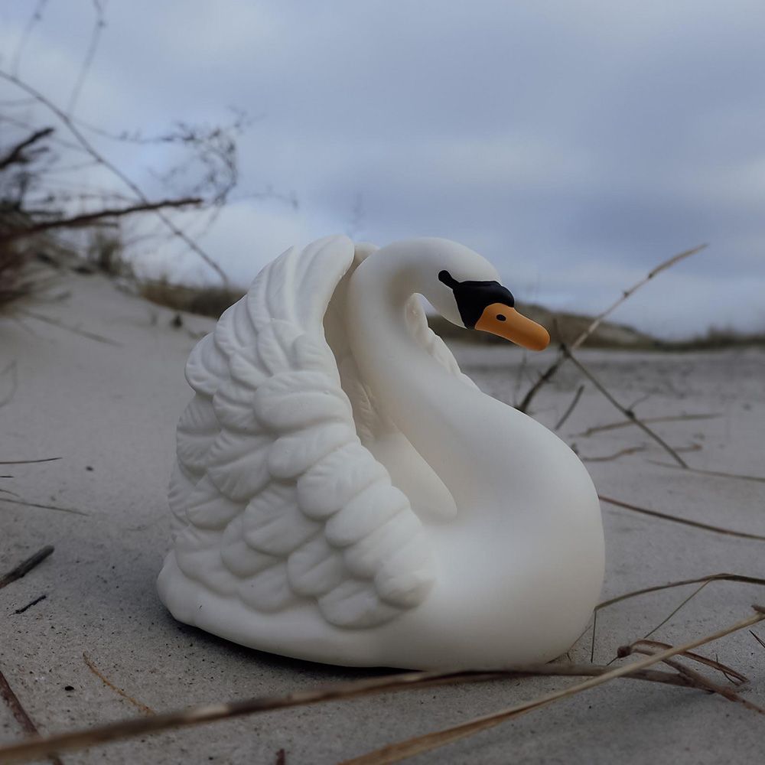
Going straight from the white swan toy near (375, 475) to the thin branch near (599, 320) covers 154 millimeters.
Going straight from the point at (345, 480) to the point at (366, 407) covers 54 millimeters.
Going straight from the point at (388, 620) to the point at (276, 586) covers 23 millimeters.
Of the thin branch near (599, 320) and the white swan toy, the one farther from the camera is the thin branch.
